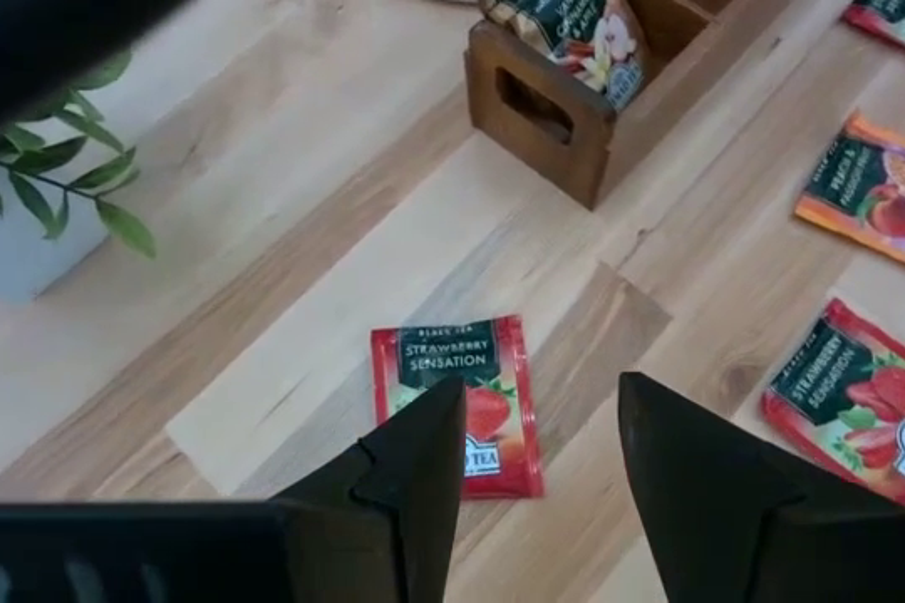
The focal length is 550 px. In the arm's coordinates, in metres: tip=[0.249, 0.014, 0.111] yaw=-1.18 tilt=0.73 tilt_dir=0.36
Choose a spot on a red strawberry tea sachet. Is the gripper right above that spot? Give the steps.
Red strawberry tea sachet: at (490, 409)
Spot straight below the gripper: (515, 461)
Gap right in the picture: about -0.010 m
Gap up in the picture: about 0.020 m
Picture right, in the arm's axes = (cos(yaw), sin(yaw)) = (cos(-1.18), sin(-1.18)) = (0.381, -0.925)
Picture up, in the arm's axes = (-sin(yaw), cos(yaw)) = (0.925, 0.381)
Move = gap right * picture right + gap up * picture up = -0.010 * (0.381, -0.925) + 0.020 * (0.925, 0.381) = (0.015, 0.017) m
New position = tip + move = (0.249, 0.014) + (0.015, 0.017) = (0.264, 0.031) m
Distance to move = sqrt(0.015^2 + 0.017^2) = 0.023 m
Lined up (within 0.02 m)? 0.023 >= 0.02, so no
